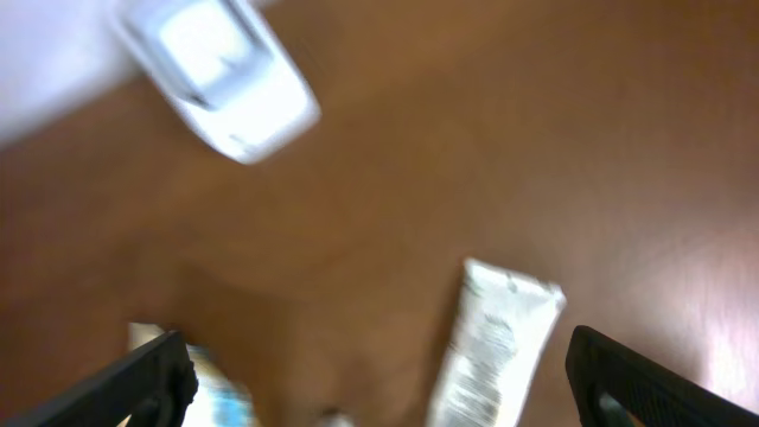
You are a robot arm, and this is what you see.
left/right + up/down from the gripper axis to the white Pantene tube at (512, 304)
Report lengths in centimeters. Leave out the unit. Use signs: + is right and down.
10.4, 12.4
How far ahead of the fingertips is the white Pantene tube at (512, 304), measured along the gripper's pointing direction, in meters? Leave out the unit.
0.170
